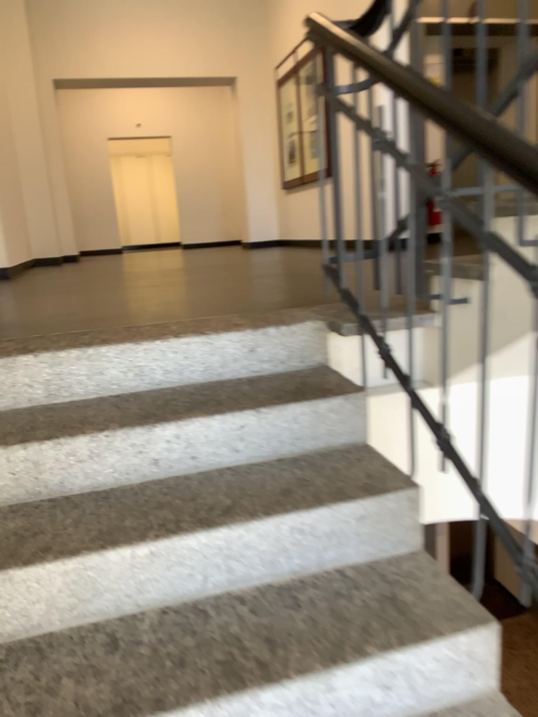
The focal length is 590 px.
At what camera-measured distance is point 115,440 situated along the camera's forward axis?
59.2 inches

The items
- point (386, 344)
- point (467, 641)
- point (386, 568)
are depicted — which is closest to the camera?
point (467, 641)

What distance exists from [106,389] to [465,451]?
1.10m

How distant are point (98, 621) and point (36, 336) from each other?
101cm

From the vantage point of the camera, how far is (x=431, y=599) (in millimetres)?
1262

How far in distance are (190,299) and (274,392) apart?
101cm

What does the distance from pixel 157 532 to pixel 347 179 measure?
1.19 metres

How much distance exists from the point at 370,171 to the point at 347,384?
2.20ft

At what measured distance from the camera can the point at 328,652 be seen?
112 centimetres

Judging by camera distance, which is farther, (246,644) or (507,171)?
(246,644)

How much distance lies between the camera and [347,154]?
1890 mm

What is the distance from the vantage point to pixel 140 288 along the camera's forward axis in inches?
122

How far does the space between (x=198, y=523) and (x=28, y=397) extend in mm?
719

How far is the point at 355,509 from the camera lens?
1381 mm

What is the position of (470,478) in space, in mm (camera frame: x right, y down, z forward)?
(447, 283, 1306)

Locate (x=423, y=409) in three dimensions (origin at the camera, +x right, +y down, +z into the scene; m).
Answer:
(0.38, 0.14, 1.45)

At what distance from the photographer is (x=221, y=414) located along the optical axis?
1573mm

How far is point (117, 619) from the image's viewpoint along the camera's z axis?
127cm

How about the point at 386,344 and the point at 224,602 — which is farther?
the point at 386,344

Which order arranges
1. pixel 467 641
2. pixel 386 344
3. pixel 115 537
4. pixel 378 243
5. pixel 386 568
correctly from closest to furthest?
pixel 467 641 < pixel 115 537 < pixel 386 568 < pixel 378 243 < pixel 386 344

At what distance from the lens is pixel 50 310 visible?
250cm

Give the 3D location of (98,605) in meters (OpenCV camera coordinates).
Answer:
(-0.36, 0.54, 1.27)

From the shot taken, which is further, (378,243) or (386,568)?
(378,243)
